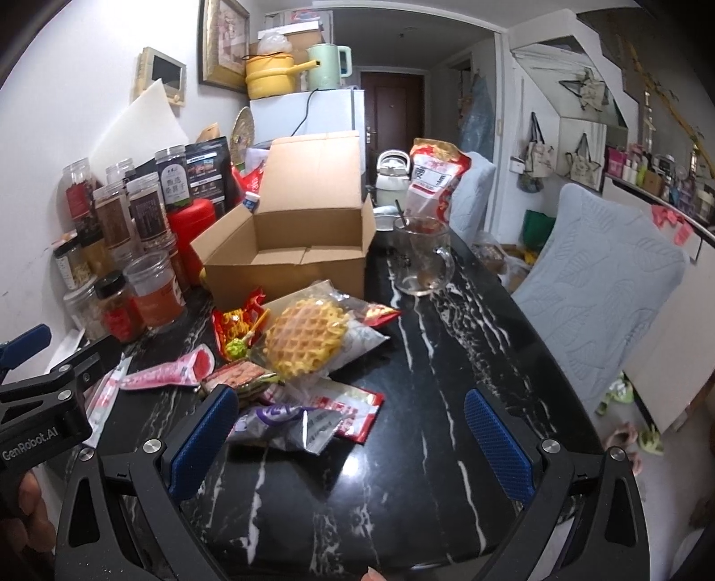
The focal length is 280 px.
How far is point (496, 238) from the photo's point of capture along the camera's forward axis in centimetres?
203.1

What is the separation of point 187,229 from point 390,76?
4.00 m

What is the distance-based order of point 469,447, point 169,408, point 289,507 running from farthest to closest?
1. point 169,408
2. point 469,447
3. point 289,507

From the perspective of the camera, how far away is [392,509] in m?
0.18

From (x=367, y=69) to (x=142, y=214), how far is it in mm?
4002

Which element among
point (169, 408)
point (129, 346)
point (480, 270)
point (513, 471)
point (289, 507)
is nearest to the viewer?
point (513, 471)

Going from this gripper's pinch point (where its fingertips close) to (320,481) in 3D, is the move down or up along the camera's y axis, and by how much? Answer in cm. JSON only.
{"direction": "down", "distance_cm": 11.8}

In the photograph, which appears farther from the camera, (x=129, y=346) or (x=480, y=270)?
(x=480, y=270)

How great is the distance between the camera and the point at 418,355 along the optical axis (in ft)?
1.08

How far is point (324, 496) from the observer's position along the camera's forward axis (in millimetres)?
194

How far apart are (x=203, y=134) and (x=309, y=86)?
0.79 meters

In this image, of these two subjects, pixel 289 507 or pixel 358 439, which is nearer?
pixel 289 507

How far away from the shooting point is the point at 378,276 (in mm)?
489

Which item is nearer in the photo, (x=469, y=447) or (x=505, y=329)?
(x=469, y=447)

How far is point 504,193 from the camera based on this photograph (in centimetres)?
179.7

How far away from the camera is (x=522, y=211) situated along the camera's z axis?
1.90 meters

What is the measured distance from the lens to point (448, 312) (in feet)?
1.31

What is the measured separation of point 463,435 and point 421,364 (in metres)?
0.10

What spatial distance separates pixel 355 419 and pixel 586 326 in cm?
60.3

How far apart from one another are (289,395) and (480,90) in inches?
102.58

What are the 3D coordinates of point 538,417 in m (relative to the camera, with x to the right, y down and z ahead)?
(0.209, 0.126, 0.237)

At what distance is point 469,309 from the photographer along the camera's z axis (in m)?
0.40

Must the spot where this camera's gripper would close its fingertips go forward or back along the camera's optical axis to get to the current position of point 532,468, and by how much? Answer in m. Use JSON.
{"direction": "back", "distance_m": 0.074}

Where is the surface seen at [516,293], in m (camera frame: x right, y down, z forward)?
(0.497, -0.035, 0.724)

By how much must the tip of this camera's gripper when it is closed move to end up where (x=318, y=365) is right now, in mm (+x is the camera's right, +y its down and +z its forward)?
(-33, 20, 125)

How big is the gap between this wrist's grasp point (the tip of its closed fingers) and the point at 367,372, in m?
0.19

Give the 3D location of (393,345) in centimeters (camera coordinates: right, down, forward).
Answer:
(5.3, 5.2, 34.5)
